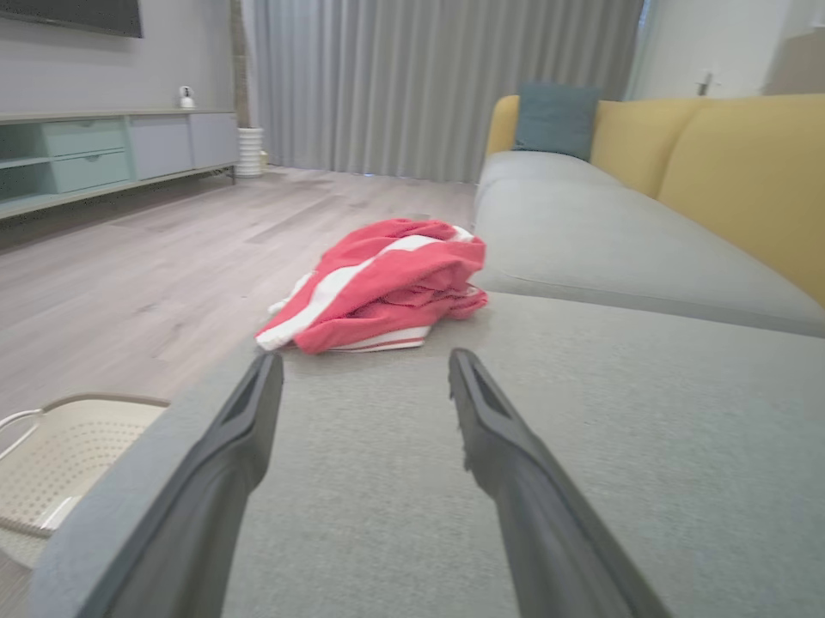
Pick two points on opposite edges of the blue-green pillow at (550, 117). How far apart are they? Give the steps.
Real size ~ 43.1 cm
Endpoints: (519, 113), (592, 124)
Size in pixels = sqrt((592 - 519)**2 + (124 - 113)**2) = 74 px
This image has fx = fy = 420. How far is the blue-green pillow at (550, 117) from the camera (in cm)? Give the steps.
Distance from the camera = focal length * real size / size in pixels = 420 * 43.1 / 74 = 244.6 cm
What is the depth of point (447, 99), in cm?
346.1
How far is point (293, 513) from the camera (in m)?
0.244
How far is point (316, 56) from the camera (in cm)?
355.8
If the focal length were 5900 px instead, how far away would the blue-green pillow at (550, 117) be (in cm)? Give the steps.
Distance from the camera = focal length * real size / size in pixels = 5900 * 43.1 / 74 = 3436.4 cm
